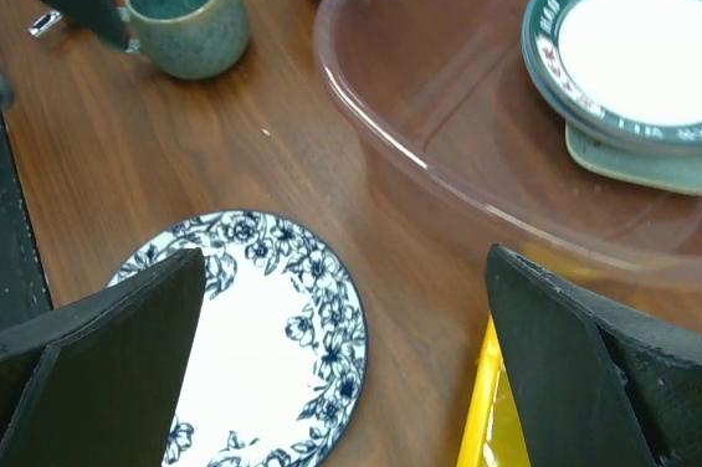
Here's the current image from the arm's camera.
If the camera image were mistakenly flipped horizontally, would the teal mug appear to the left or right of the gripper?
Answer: right
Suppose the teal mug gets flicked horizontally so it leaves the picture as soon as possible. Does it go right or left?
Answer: left
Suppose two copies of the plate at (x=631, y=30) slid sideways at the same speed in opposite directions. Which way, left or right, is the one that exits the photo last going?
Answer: left
